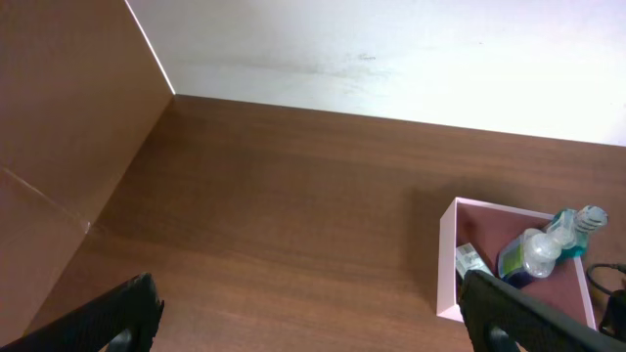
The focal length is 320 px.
camera depth of pixel column 221, row 280: 0.596 metres
viewer distance to pixel column 432, row 190: 0.687 metres
camera-to-pixel column 57, row 174 distance: 0.577 metres
proximity winner pixel column 76, row 65 vs pixel column 598, row 122: pixel column 76, row 65
estimated depth of pixel column 201, row 118: 0.834 metres
sensor-to-pixel column 67, row 32 distance: 0.561 metres
